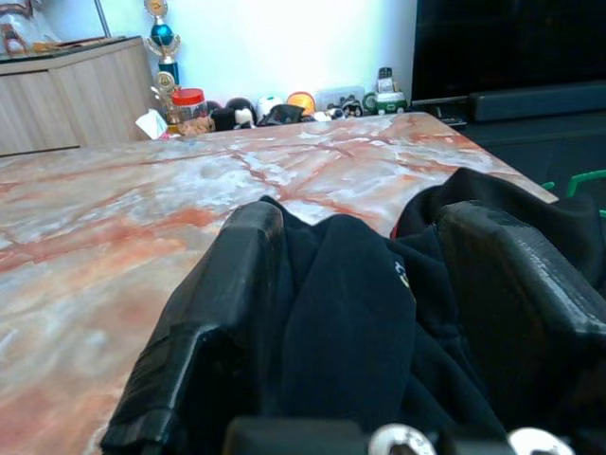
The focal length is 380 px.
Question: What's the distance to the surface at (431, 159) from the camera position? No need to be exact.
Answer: 0.48 m.

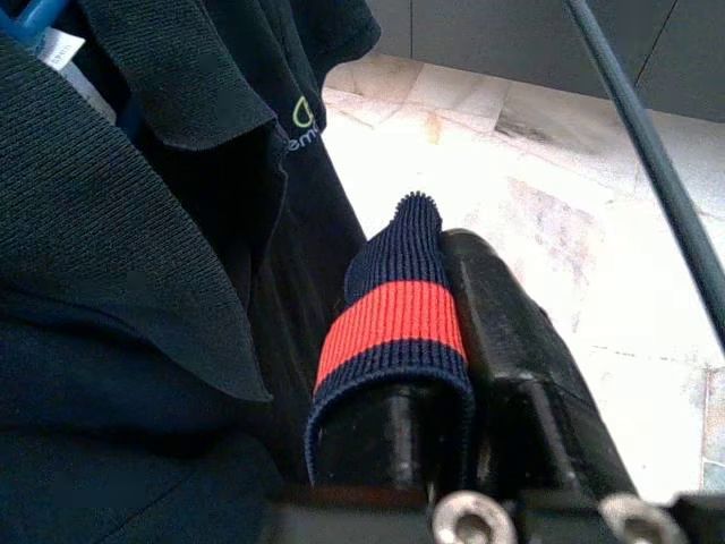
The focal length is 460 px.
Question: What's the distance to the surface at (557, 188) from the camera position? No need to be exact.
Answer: 1.02 m.

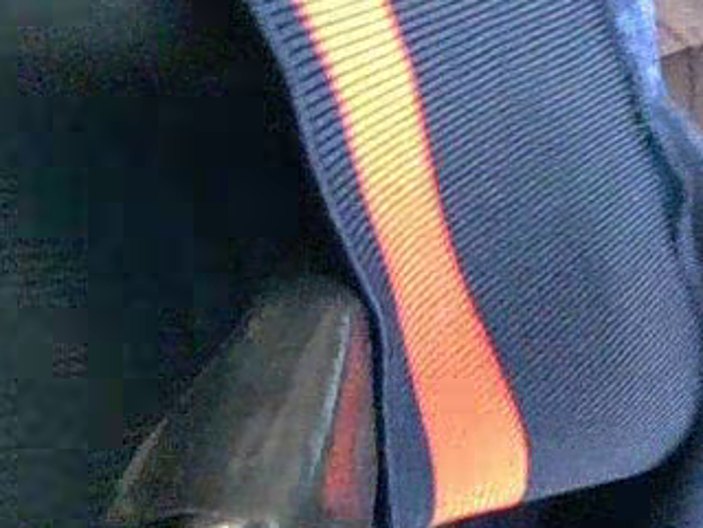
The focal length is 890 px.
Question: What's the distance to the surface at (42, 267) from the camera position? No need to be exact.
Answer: 0.09 m.

